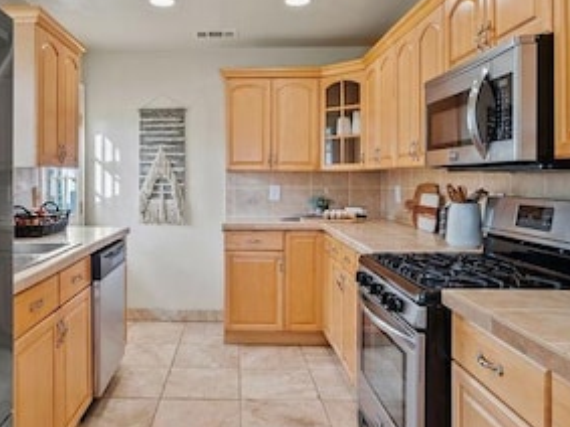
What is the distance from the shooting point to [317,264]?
3979 millimetres

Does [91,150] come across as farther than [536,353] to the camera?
Yes

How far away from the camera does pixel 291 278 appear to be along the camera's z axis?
3968mm

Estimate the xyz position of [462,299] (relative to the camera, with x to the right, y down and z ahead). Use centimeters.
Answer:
(48, 24, 153)

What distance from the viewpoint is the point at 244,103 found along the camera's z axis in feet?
14.0

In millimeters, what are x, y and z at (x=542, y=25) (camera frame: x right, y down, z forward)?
(782, -589, 1709)

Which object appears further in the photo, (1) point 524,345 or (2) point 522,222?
(2) point 522,222

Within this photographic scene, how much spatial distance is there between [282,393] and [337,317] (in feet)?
2.15

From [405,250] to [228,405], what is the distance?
130cm

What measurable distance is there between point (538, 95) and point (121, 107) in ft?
11.8

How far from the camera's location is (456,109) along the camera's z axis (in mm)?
2273

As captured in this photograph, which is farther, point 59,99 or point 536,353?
point 59,99

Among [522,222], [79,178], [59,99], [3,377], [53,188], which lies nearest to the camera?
[3,377]

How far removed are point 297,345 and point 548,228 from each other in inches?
94.3

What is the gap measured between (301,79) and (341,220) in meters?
1.21

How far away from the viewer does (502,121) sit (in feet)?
6.07

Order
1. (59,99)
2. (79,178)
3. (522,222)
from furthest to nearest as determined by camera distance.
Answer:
(79,178), (59,99), (522,222)

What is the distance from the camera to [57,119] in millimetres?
2985

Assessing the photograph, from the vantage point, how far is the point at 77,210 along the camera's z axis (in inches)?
170

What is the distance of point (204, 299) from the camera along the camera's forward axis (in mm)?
4610

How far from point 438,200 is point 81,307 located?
2212 mm

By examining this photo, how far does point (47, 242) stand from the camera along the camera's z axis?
2526mm

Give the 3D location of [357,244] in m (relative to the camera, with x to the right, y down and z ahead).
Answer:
(0.37, 0.17, 2.87)
